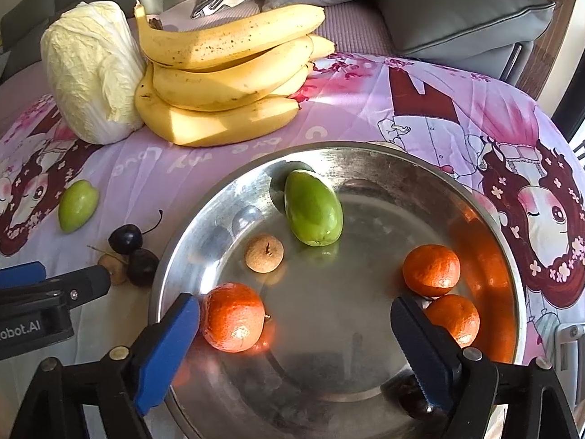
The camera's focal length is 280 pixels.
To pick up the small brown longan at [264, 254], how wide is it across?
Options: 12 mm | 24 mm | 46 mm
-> 24 mm
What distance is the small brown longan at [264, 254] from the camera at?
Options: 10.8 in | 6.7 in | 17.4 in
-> 6.7 in
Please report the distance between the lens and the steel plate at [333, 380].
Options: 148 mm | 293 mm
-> 148 mm
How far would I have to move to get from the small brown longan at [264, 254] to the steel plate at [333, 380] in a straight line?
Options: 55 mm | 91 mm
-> 91 mm
